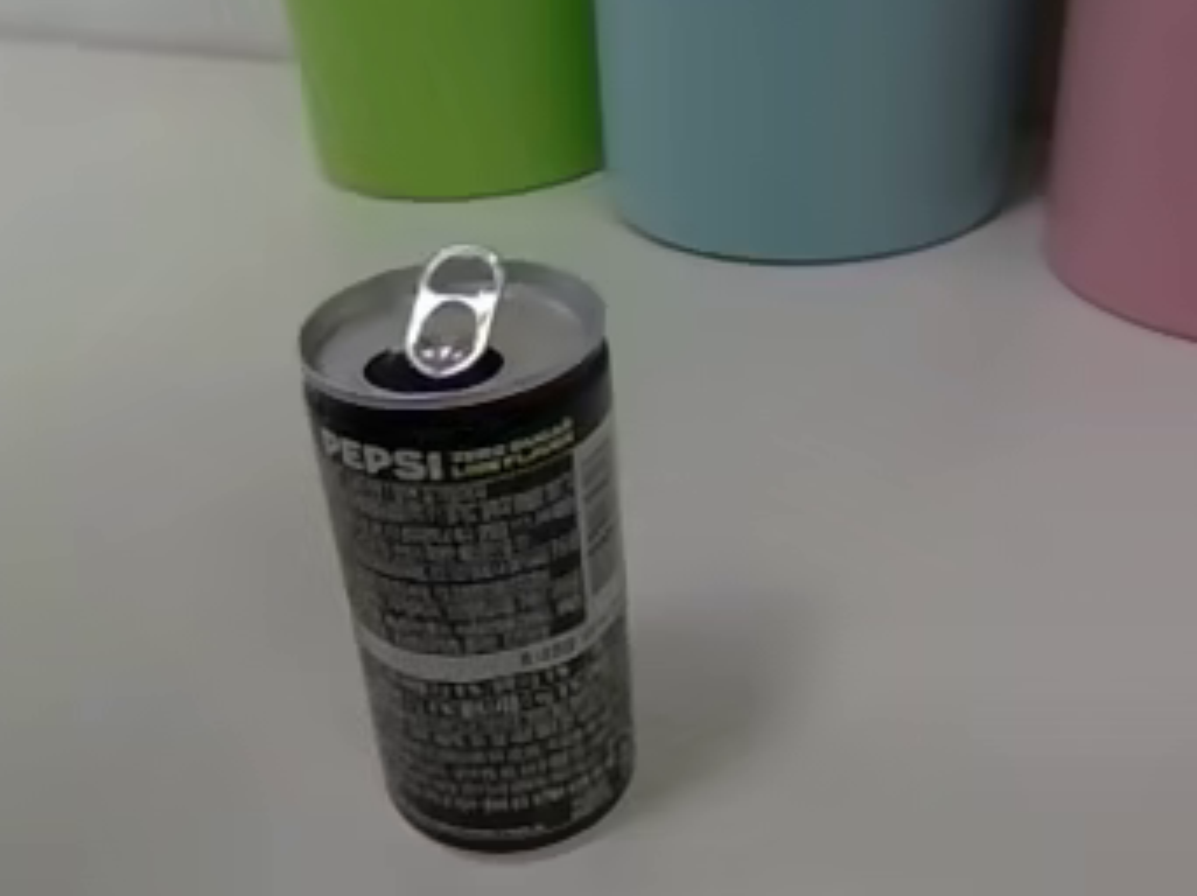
Q1. Not the length, the width: how wide is the can located at x=467, y=442? A rough figure will do.
A1. The can located at x=467, y=442: about 49 mm.

Q2. I'm curious how long the can located at x=467, y=442 is. A rough figure will do.
A2. Estimated 113 mm.

Q3. Find the real distance, not the image one, between the can located at x=467, y=442 and the pink bin located at x=1184, y=117. A rough figure will do.
A3. Just about 272 mm.

Q4. At what distance from the camera does the can located at x=467, y=442 appear? A rough figure will do.
A4. Close to 215 mm.

Q5. What is the depth value of the pink bin located at x=1184, y=117? A rough figure will do.
A5. The pink bin located at x=1184, y=117 sits about 370 mm away.

